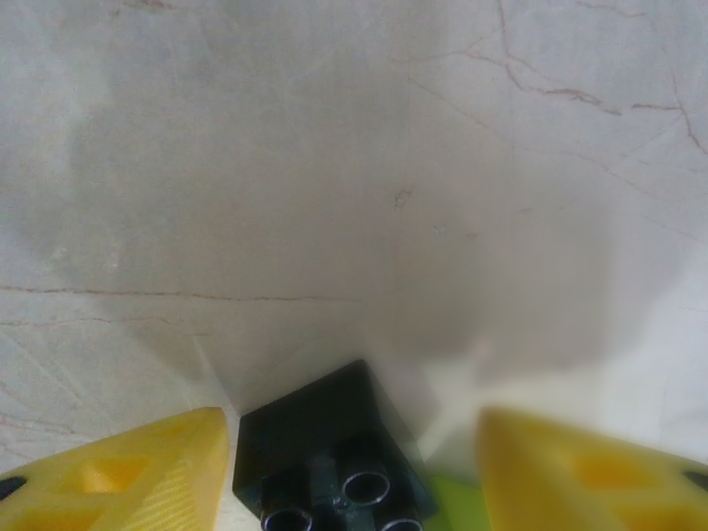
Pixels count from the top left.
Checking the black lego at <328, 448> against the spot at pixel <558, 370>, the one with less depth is the black lego at <328, 448>.
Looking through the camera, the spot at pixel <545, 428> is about 7.8 centimetres away.
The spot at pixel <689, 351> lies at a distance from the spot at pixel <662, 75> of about 7.0 centimetres.
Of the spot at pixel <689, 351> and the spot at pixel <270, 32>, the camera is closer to the spot at pixel <270, 32>.
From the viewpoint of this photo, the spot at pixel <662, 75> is 7.8 centimetres away.
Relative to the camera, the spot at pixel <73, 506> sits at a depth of 5.7 centimetres.
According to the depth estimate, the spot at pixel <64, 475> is 6.4 centimetres from the camera.
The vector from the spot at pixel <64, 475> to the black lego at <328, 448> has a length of 4.1 centimetres.
